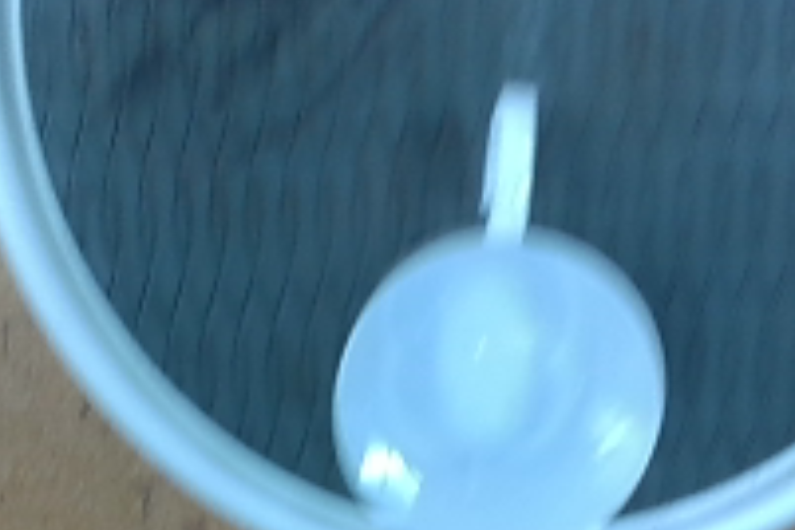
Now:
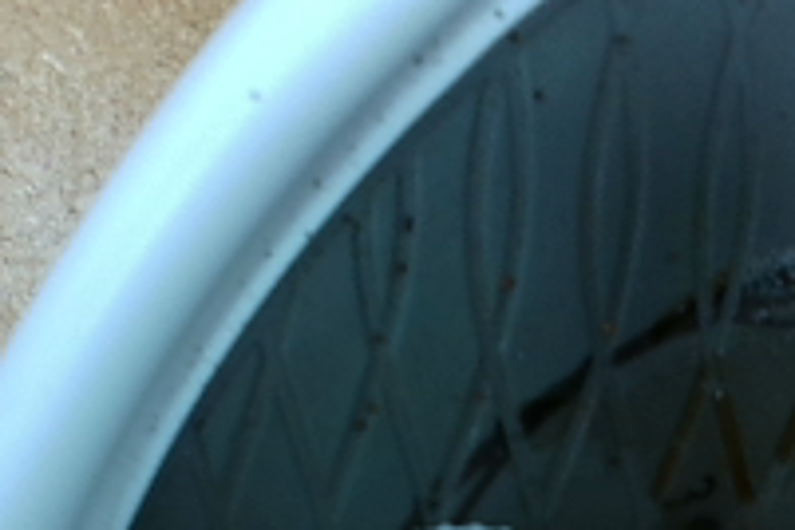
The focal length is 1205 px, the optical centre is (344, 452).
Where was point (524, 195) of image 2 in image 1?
out of view
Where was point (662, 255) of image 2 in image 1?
out of view
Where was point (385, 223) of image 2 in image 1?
out of view
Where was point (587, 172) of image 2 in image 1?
out of view
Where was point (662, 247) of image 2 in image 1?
out of view
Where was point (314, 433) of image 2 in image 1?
out of view
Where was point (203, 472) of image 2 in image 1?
out of view
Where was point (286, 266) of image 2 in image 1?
out of view
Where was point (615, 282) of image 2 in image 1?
out of view
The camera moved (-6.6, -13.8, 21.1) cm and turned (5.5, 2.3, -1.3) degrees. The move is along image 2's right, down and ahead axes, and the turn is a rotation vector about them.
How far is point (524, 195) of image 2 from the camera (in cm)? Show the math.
Match in image 1: out of view, so can't triangulate
Depth by eye ≈ 10.6 cm
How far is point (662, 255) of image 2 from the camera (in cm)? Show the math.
Match in image 1: out of view, so can't triangulate
Depth by eye ≈ 10.7 cm
